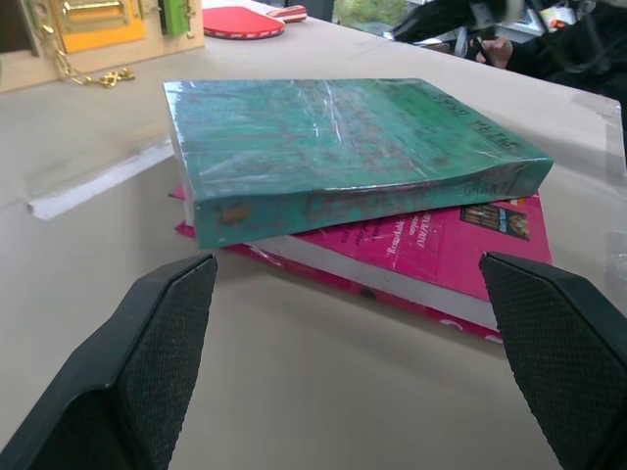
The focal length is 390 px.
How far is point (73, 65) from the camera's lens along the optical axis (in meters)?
0.37

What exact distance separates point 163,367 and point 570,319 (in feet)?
0.24

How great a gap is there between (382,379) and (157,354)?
0.11 meters

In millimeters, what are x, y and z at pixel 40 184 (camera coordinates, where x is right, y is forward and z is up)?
(-170, 237, 32)

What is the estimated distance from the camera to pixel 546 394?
0.07 meters

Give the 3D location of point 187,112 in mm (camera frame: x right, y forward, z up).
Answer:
(-78, 238, 77)

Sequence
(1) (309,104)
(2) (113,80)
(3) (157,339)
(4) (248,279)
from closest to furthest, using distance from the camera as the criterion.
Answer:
1. (3) (157,339)
2. (4) (248,279)
3. (1) (309,104)
4. (2) (113,80)

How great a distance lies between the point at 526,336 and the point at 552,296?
0.042 ft

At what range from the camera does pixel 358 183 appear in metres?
0.19

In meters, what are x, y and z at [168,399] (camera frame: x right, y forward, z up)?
(-0.026, 0.068, -0.029)

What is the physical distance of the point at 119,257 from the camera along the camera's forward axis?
194 mm

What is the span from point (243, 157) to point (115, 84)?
0.26 m

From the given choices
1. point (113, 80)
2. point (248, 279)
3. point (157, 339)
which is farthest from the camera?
point (113, 80)

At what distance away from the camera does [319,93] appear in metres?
0.29

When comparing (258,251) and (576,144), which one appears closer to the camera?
(258,251)

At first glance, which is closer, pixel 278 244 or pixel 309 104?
pixel 278 244

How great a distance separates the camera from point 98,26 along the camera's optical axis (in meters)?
0.37

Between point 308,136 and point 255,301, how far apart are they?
10.4 cm

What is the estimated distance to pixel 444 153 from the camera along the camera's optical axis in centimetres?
23.0

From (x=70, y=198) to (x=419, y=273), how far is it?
0.674 feet

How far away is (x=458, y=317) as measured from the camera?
0.601ft

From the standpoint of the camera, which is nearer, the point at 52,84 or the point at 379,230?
the point at 379,230

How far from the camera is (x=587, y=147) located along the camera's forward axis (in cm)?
38.3
